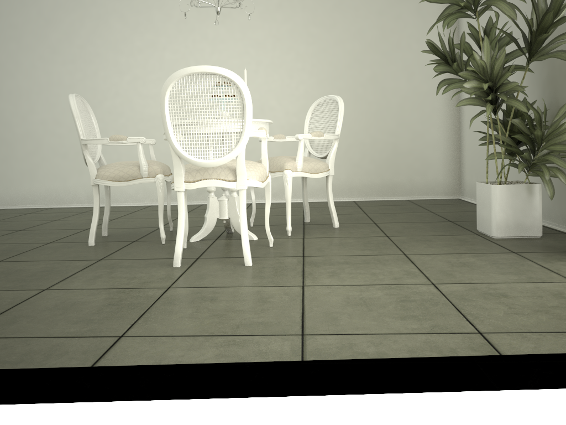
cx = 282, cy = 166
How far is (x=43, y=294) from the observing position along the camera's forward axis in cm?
219

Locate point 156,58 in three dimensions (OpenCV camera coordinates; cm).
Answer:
(-150, -128, 581)

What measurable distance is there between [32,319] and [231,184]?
1.14 metres

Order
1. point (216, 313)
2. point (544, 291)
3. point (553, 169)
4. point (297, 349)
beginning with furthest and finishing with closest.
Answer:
point (553, 169) > point (544, 291) > point (216, 313) > point (297, 349)

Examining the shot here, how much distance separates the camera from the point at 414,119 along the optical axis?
570 cm

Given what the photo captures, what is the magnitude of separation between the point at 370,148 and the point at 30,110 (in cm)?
411

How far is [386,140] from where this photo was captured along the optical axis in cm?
573

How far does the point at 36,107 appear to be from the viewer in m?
5.90

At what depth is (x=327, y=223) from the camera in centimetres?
404

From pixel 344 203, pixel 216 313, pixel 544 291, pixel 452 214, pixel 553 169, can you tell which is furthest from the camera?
pixel 344 203

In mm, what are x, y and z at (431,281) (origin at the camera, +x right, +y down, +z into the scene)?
(680, 527, 2235)

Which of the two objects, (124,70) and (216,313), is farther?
(124,70)

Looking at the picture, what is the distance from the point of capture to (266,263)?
2673 mm

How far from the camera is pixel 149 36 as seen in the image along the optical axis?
5.81 m

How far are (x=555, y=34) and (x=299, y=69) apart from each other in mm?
2864

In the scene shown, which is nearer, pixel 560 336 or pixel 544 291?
pixel 560 336

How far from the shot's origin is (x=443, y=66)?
10.9ft

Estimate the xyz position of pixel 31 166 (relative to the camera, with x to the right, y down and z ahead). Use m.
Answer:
(-3.05, 0.01, 5.92)

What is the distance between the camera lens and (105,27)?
5.83 metres

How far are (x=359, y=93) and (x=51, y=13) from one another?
380 centimetres

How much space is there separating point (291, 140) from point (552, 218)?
2.08 m

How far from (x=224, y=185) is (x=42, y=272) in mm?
1075
